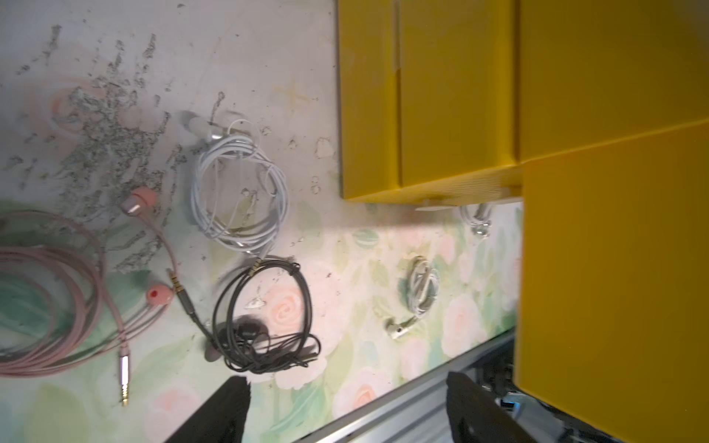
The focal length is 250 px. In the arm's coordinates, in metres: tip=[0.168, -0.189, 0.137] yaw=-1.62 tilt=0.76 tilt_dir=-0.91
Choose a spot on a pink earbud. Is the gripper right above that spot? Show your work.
Pink earbud: at (158, 296)
Spot straight below the gripper: (253, 303)
Offset right in the picture ≈ -0.060 m
Offset up in the picture ≈ 0.017 m
Picture right, in the arm's axes = (cos(yaw), sin(yaw)) = (cos(-1.62), sin(-1.62)) = (-0.049, -0.999)
Picture up, in the arm's axes = (-sin(yaw), cos(yaw)) = (0.999, -0.049)
Move = offset right · picture right + offset up · picture up = -0.060 · (-0.049, -0.999) + 0.017 · (0.999, -0.049) = (0.020, 0.059) m
Goal = tip + move = (0.168, -0.189) + (0.020, 0.059) = (0.188, -0.130) m
Distance to move = √(0.020² + 0.059²) = 0.062 m
Lined up (within 0.02 m)? 0.062 ≥ 0.02, so no
